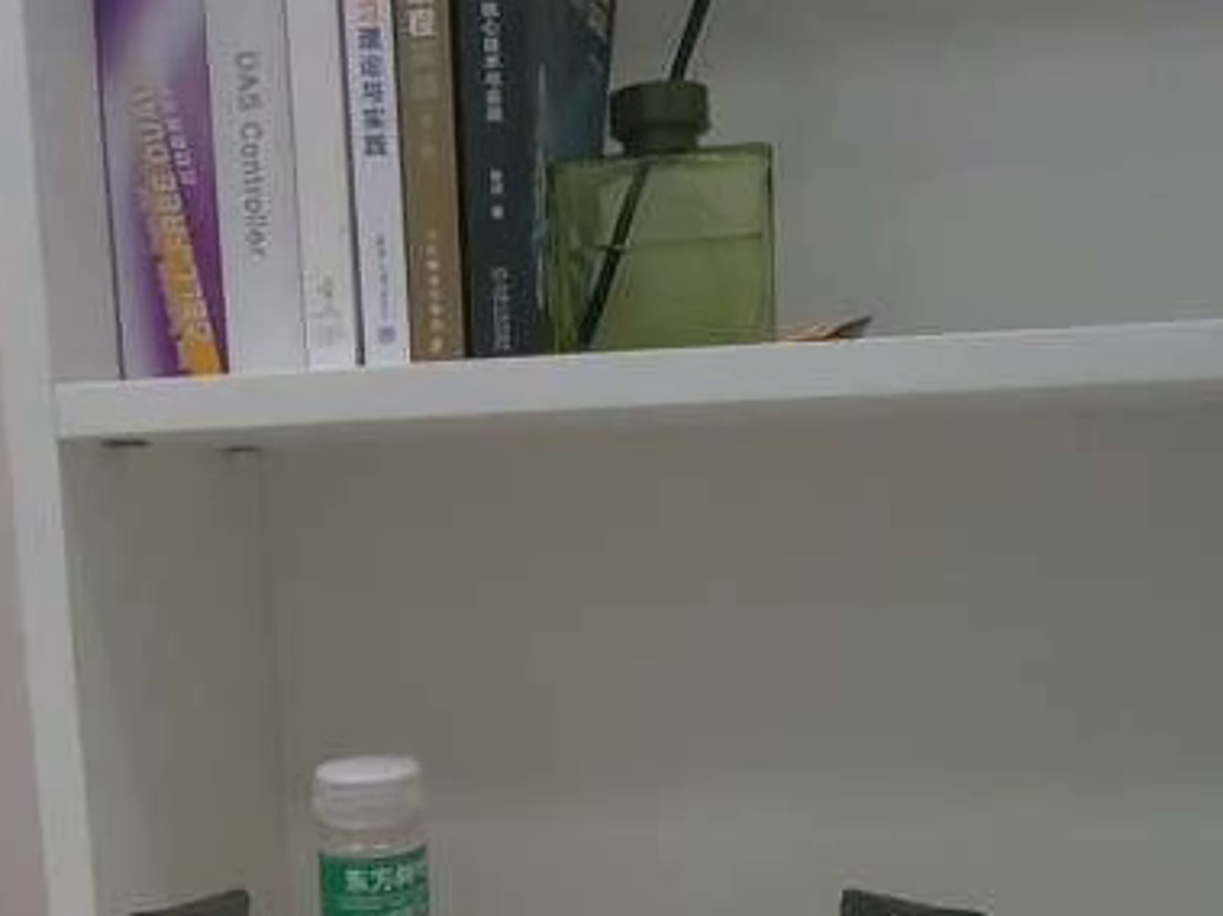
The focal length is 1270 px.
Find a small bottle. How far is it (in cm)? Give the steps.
Pixel: (372, 882)
Opposite edges: (318, 885), (430, 891)
Apparent size = sqrt((430 - 318)^2 + (891 - 885)^2) = 112 px
True size ≈ 4.1 cm
Depth = focal length * true size / apparent size = 1270 * 4.1 / 112 = 46.5 cm
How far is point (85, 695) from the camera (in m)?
0.446
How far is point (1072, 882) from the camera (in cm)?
64.1
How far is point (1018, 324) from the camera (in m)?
0.615
